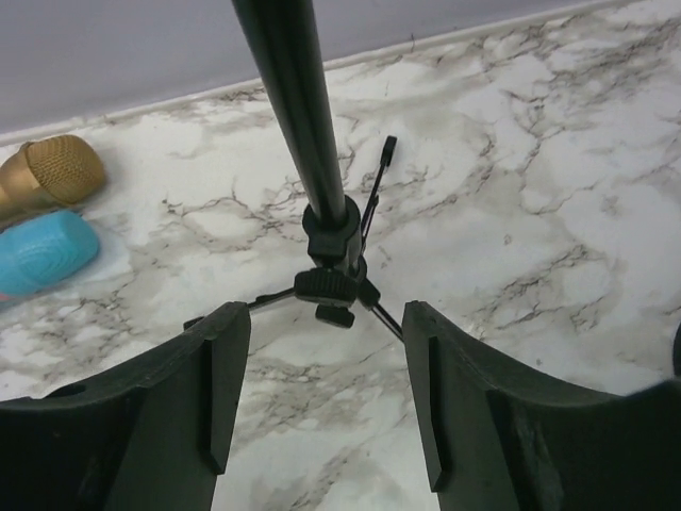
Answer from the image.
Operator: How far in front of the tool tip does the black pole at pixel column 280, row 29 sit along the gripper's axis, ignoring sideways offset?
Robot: Approximately 0.4 inches.
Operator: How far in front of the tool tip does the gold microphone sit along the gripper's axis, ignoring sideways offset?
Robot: Approximately 5.6 inches.
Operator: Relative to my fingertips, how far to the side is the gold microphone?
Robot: From here, 7.3 inches to the left.
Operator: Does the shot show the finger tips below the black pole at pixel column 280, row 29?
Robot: Yes.
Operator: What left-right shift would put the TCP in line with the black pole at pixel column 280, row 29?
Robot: About 0.3 inches to the left, I think.
